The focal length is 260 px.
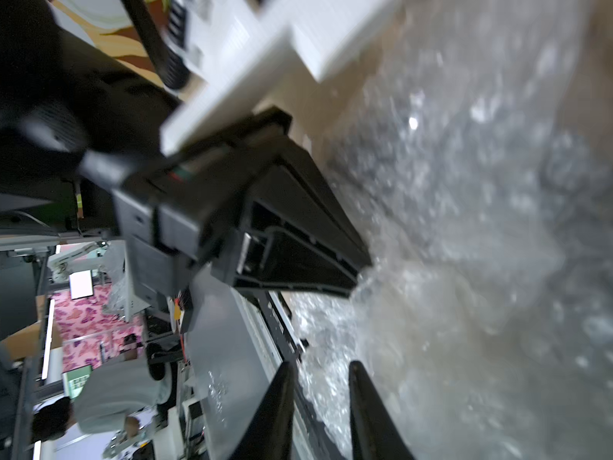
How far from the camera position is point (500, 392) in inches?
3.89

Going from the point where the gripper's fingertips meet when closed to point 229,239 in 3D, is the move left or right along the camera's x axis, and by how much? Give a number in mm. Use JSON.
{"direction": "left", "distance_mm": 39}

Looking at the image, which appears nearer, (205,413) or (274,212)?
(274,212)

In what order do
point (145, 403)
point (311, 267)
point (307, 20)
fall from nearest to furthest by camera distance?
point (307, 20) < point (311, 267) < point (145, 403)

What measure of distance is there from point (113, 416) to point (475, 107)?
290.3 cm

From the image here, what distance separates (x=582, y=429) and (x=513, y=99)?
0.104 meters

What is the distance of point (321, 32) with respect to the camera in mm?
67

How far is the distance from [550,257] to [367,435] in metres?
0.079

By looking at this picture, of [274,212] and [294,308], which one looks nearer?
[274,212]

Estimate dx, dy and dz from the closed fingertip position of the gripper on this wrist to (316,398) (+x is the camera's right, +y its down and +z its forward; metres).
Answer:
(0.003, 0.073, 0.107)

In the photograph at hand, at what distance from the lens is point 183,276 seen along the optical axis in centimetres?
10.9

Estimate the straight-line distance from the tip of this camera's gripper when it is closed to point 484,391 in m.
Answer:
0.071

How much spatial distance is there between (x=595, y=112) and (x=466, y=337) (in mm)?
84

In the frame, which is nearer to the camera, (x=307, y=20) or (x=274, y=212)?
(x=307, y=20)

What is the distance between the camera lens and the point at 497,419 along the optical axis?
0.101 m

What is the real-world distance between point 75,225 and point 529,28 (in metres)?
0.376

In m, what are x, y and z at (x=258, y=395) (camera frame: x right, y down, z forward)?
(-0.056, 0.181, 0.306)

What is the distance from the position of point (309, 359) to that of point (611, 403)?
6.44 inches

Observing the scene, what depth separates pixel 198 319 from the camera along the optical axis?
0.548 m

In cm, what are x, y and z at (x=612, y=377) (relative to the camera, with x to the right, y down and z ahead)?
(9.1, 4.1, 7.3)

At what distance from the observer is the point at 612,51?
6.7 centimetres

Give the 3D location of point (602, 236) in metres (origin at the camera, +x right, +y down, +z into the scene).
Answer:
(0.087, 0.002, 0.072)

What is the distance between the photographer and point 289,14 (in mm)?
68

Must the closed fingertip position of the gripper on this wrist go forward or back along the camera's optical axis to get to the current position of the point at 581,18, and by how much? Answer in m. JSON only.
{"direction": "back", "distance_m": 0.025}

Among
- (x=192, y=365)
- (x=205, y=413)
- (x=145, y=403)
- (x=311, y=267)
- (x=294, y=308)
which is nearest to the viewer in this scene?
(x=311, y=267)

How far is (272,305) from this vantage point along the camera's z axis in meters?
0.260

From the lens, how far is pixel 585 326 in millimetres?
76
